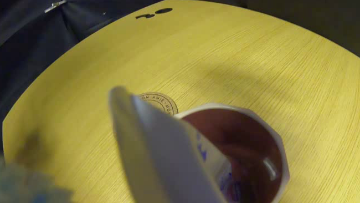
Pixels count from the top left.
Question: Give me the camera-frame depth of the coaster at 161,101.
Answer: The coaster at 161,101 sits about 24.6 cm away.

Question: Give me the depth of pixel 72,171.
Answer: Pixel 72,171 sits about 20.8 cm away.

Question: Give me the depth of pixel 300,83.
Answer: Pixel 300,83 sits about 22.1 cm away.

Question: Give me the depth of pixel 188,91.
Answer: Pixel 188,91 sits about 24.7 cm away.

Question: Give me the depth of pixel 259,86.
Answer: Pixel 259,86 sits about 22.9 cm away.

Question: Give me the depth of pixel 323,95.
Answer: Pixel 323,95 sits about 20.0 cm away.

